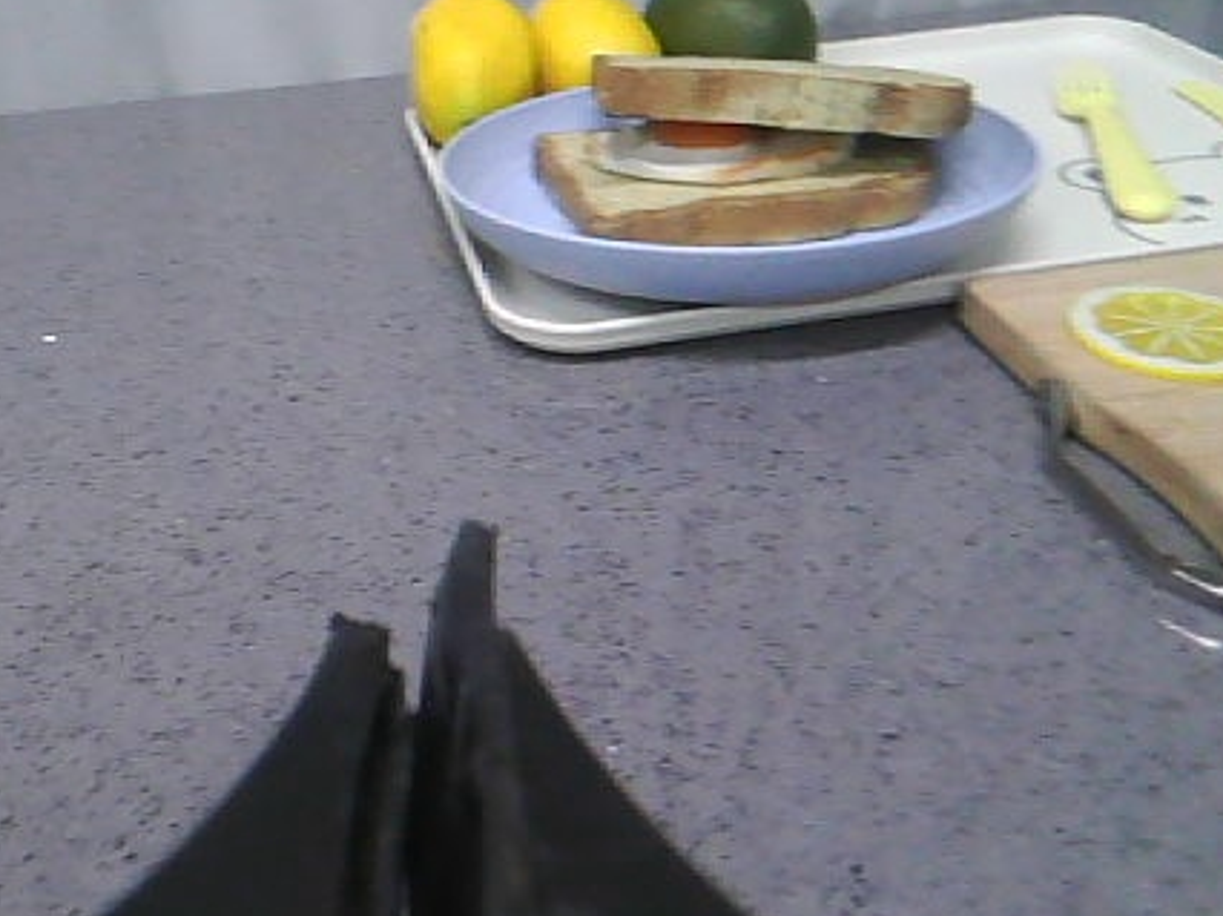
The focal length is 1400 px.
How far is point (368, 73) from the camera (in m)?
0.79
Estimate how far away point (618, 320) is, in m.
0.48
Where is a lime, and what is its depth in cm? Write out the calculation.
Pixel: (713, 10)
Endpoints: (647, 6), (813, 14)
Size in pixels = sqrt((813 - 647)^2 + (14 - 6)^2) = 166 px
Physical size: about 7.7 cm
Distance = focal length * physical size / size in pixels = 1400 * 7.7 / 166 = 64.9 cm
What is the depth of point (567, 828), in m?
0.09
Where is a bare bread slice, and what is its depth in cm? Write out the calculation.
Pixel: (802, 96)
Endpoints: (592, 81), (970, 107)
Size in pixels = sqrt((970 - 592)^2 + (107 - 81)^2) = 379 px
Physical size: about 13.7 cm
Distance = focal length * physical size / size in pixels = 1400 * 13.7 / 379 = 50.6 cm
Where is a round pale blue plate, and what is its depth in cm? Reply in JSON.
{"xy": [707, 271], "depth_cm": 45.5}
